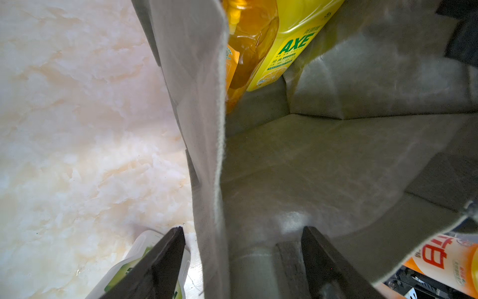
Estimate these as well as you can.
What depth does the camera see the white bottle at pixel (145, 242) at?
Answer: The camera is 241 millimeters from the white bottle at pixel (145, 242).
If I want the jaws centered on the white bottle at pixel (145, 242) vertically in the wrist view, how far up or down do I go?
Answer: Target offset 140 millimeters down.
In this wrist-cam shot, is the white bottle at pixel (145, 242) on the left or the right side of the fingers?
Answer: I'd say left.
